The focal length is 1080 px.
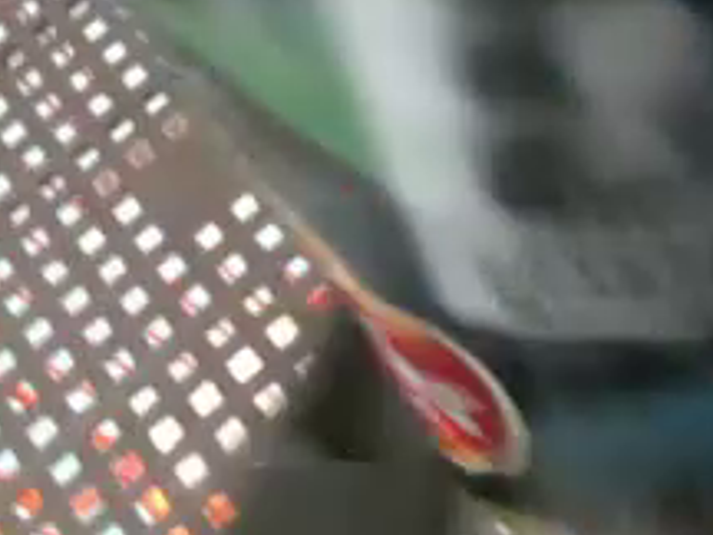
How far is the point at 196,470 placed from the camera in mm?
230

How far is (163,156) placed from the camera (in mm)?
250

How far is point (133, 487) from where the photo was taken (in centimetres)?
23.5

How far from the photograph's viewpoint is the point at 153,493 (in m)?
0.233
